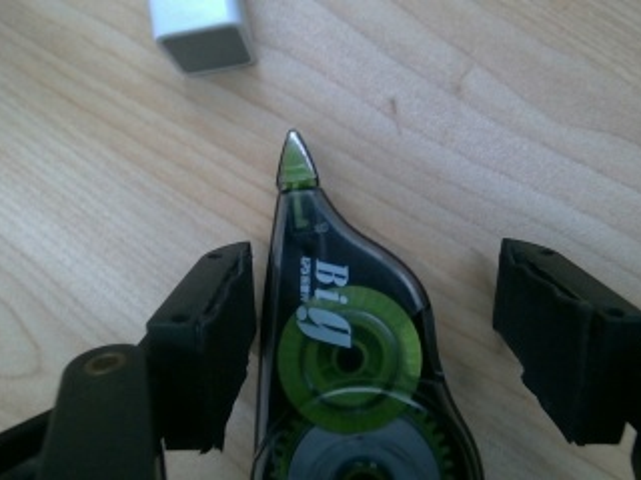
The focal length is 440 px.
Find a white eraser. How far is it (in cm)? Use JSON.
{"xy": [201, 31], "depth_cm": 9.4}
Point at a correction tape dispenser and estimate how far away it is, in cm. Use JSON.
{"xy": [347, 351], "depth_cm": 9.1}
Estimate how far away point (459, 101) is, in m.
0.112
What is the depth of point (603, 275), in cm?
10.9
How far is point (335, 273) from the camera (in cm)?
9.4
